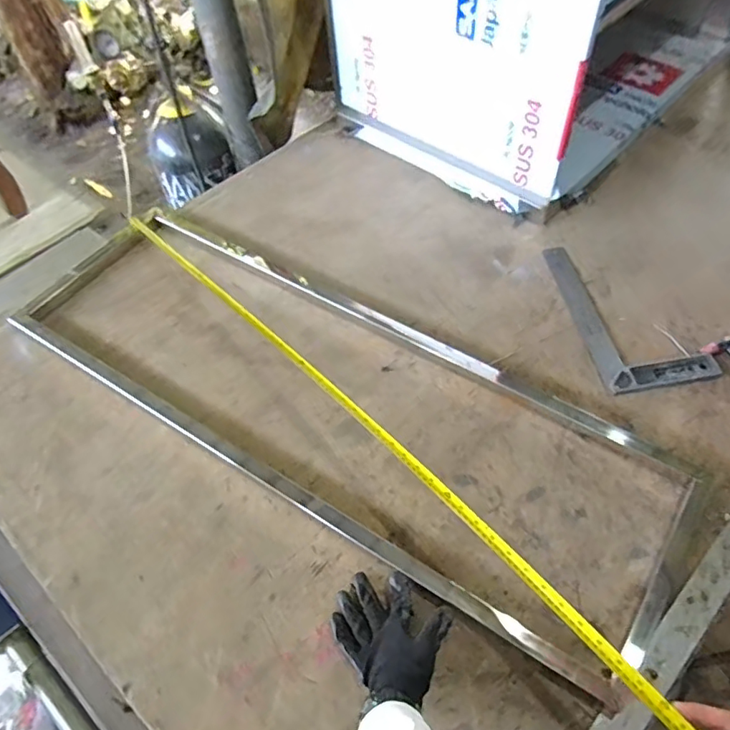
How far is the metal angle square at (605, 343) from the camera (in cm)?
94.1
